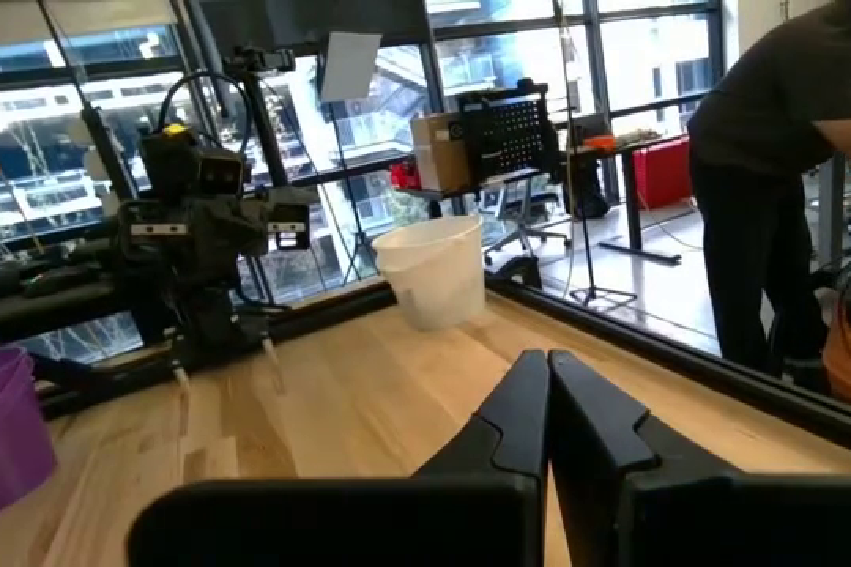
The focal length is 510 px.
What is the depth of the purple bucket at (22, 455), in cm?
45.8
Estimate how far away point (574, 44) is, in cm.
441.3
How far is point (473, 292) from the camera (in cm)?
66.3
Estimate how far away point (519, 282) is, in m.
0.729
